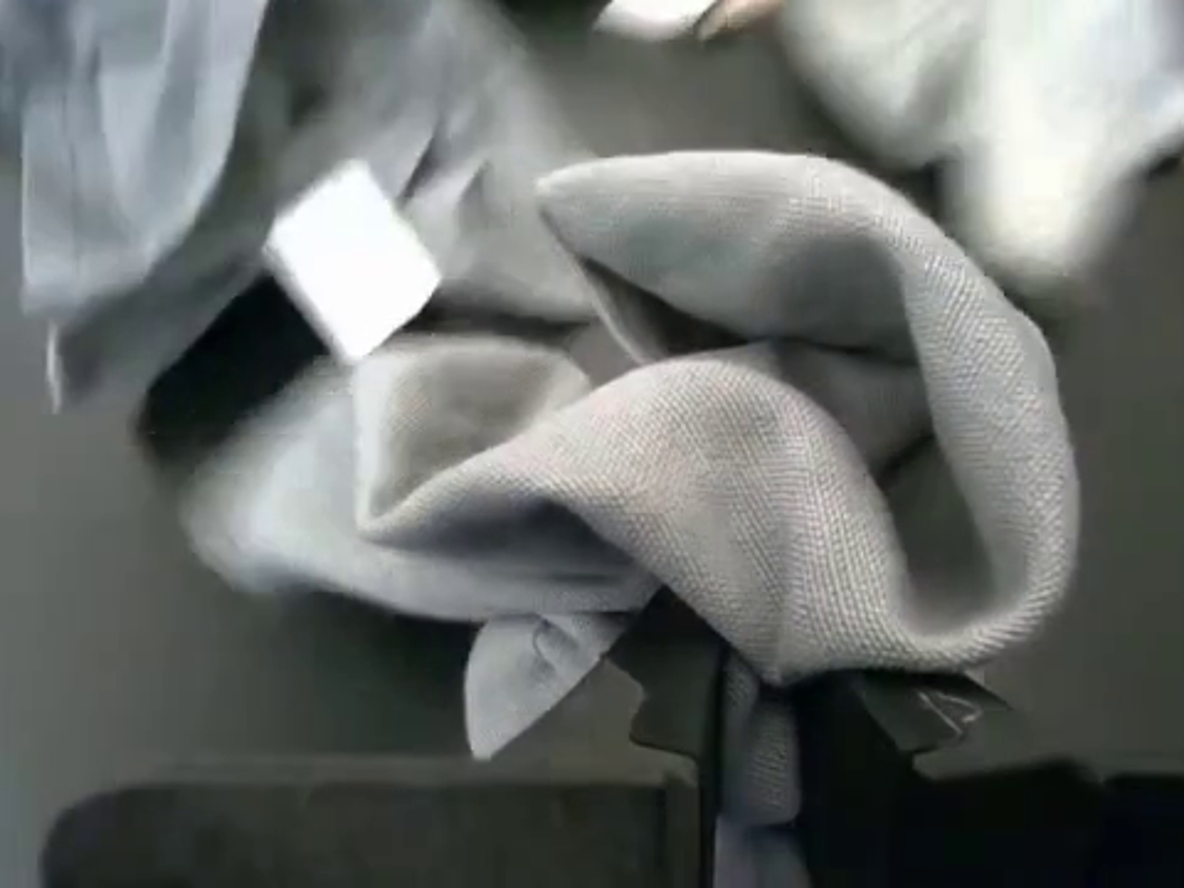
Question: what move in the camera's directions, left/right, up/down and forward/back, gets the white tag near (x=353, y=267) to where the cloth near (x=178, y=109) is?
Answer: left: 2.1 inches; up: 1.9 inches; back: 0.1 inches

Question: Does the white tag near (x=353, y=267) have a width above 1.1 inches? (yes/no)
Answer: yes

